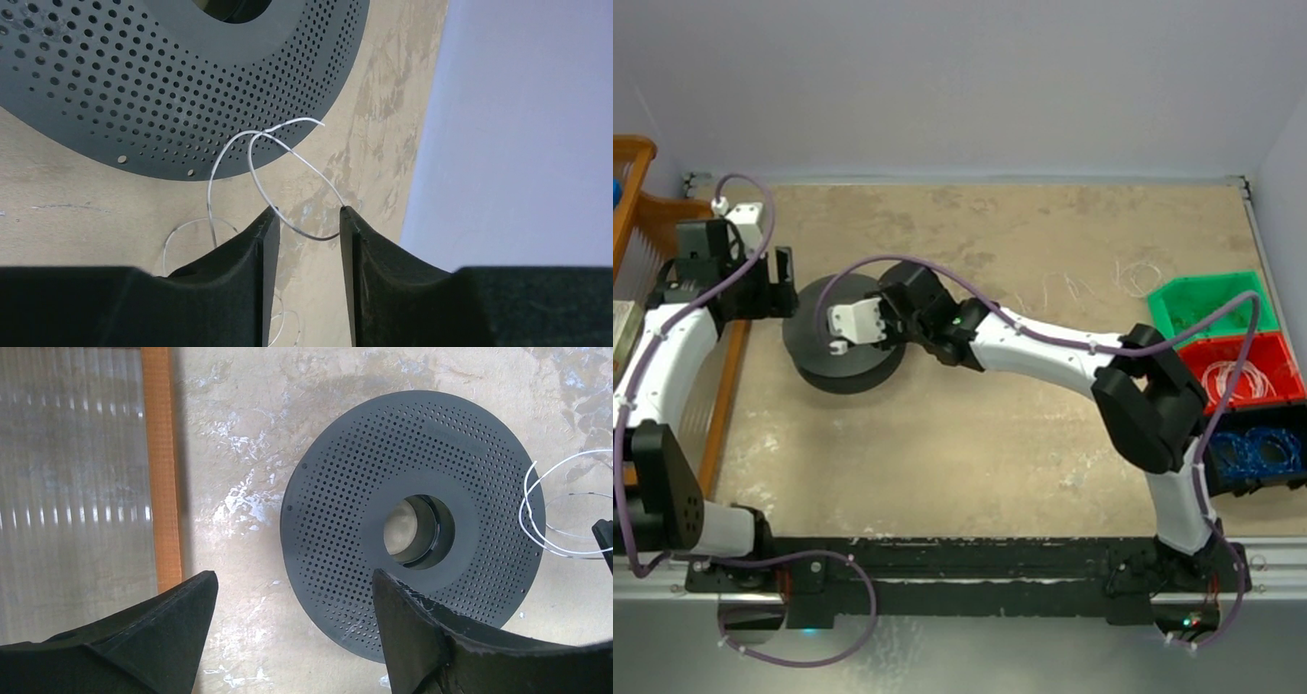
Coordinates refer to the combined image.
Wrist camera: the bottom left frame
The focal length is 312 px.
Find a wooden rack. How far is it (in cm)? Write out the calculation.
Position in the image: (161, 455)
Edge pixels: (150, 470), (179, 468)
Size in pixels = √((179 − 150)² + (470 − 468)²) = 29 px
Actual size ≈ 2.1 cm
Depth = focal length × actual size ÷ size in pixels = 312 × 2.1 ÷ 29 = 22.6 cm
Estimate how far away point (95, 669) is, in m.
0.06
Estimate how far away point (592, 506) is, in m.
0.31
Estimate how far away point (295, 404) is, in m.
0.27
